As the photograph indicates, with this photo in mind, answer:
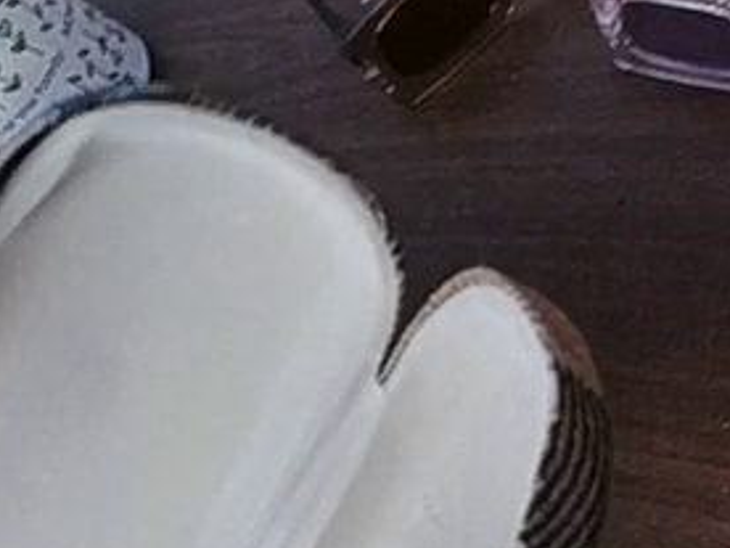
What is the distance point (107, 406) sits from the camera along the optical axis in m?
0.136

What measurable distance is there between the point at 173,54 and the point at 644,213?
267 mm

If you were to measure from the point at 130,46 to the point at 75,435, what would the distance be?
34.4 cm

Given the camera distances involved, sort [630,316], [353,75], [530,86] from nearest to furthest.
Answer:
[630,316]
[530,86]
[353,75]

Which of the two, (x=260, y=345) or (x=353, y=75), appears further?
(x=353, y=75)

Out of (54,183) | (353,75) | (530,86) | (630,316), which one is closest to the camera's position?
(54,183)

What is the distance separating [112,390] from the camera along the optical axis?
0.136 metres

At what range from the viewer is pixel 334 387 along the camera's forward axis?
134 millimetres

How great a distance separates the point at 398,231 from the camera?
13.57 inches

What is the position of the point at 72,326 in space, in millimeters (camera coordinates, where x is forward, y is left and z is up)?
(132, 45, -8)

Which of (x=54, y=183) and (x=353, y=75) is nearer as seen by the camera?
(x=54, y=183)

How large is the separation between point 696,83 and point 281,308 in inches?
8.63

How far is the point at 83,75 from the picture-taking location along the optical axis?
41.0 centimetres

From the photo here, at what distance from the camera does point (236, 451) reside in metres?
0.139

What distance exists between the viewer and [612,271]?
11.56 inches

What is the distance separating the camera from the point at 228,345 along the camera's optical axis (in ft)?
0.444

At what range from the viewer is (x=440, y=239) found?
33.3 centimetres

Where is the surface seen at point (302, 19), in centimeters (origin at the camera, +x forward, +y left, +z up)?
(40.8, 2.8, 11.9)

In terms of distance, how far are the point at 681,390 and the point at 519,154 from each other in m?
0.106

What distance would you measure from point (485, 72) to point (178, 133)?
238 mm

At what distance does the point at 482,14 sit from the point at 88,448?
0.255 metres

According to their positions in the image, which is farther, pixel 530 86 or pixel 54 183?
pixel 530 86

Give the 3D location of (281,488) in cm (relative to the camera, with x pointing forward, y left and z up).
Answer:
(13.8, 1.3, -3.4)
